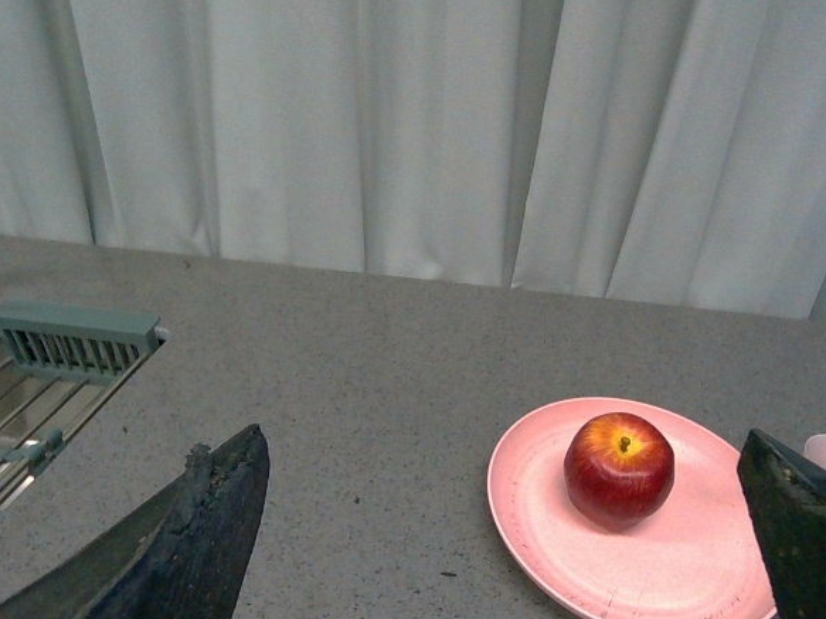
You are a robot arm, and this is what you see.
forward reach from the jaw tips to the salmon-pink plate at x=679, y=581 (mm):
179
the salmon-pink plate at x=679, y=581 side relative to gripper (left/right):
right
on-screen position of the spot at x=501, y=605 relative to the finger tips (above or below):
below
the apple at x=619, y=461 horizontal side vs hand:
right
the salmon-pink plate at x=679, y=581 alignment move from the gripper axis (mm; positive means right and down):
154, 276
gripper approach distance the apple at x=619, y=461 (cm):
22.3
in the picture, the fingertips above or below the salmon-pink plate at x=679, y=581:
above
